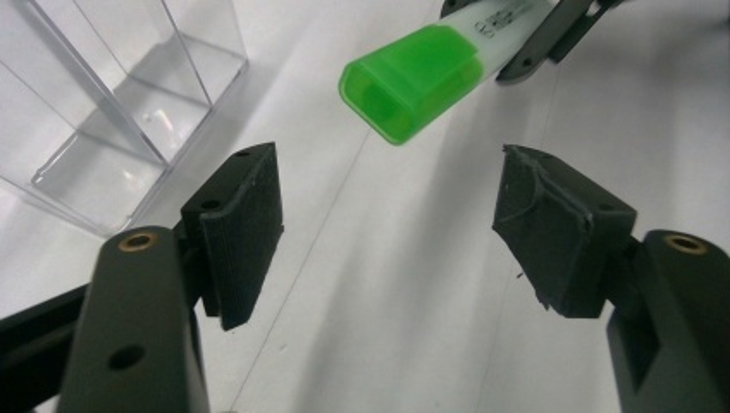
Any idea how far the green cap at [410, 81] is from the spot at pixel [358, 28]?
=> 16.5 cm
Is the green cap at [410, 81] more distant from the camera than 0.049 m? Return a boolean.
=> true
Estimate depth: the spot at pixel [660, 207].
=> 19.8 cm
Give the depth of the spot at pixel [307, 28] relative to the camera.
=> 23.9 cm
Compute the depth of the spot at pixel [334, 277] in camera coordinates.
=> 17.2 cm
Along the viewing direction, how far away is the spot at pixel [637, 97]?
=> 23.1 cm
